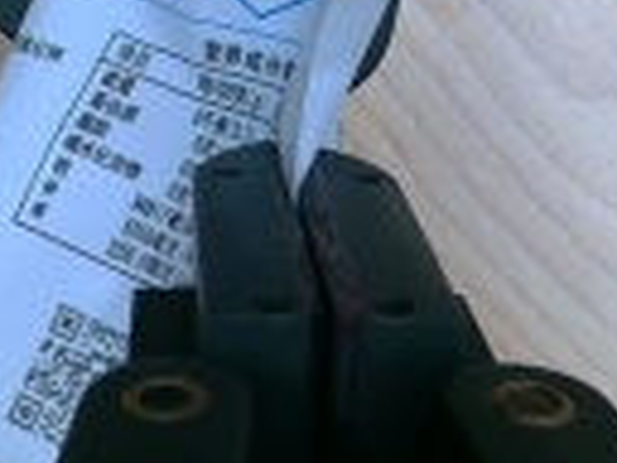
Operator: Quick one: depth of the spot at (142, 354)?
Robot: That's 9.0 centimeters.
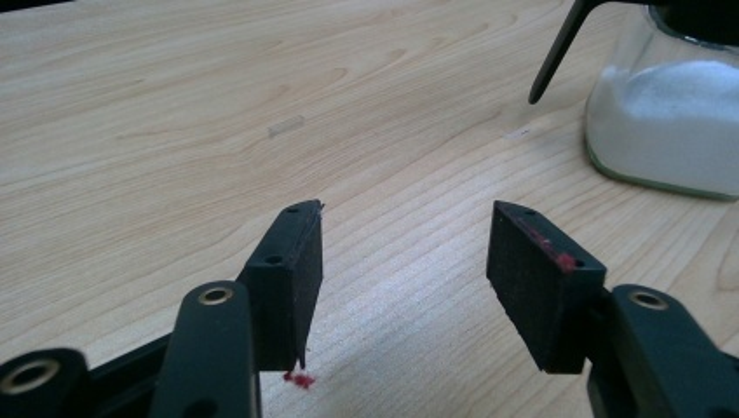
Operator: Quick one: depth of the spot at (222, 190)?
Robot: That's 17.4 centimeters.
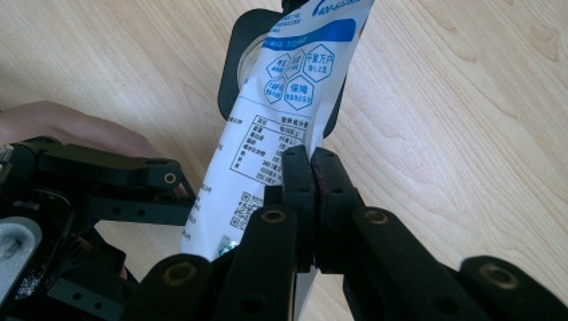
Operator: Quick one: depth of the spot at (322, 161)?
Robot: That's 10.1 centimeters.
